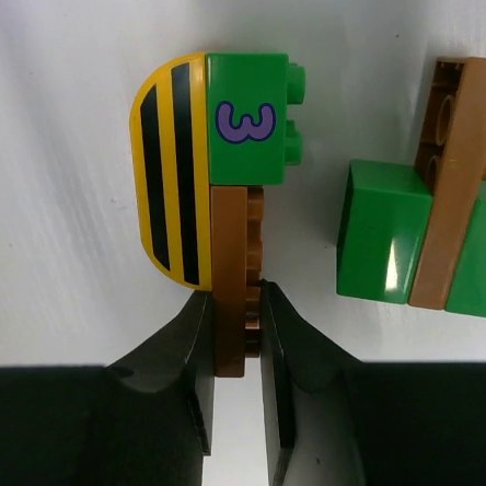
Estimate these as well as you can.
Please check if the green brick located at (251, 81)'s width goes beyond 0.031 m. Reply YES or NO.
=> NO.
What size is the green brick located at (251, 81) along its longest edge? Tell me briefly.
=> About 0.030 m.
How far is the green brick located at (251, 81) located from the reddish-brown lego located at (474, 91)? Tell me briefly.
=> approx 0.050 m
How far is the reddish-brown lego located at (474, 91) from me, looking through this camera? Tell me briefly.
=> 0.094 m from the camera.
